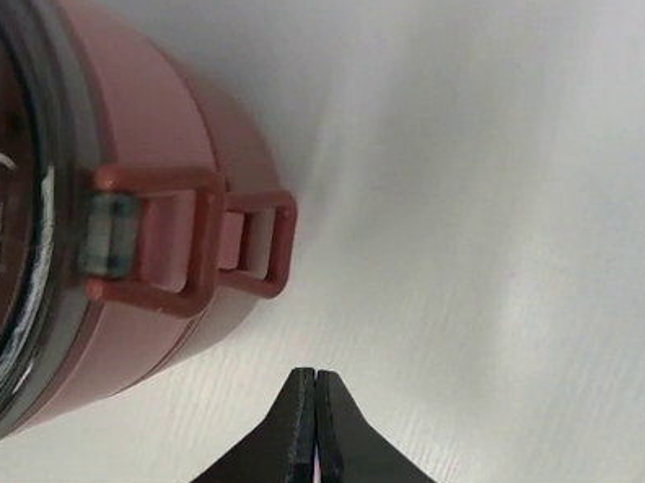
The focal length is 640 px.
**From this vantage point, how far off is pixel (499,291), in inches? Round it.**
11

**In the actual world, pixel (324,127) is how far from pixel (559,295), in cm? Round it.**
13

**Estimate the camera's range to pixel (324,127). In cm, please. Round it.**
31

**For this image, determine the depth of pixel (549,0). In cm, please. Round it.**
28

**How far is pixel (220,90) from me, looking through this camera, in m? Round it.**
0.28

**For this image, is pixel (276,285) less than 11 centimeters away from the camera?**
nope

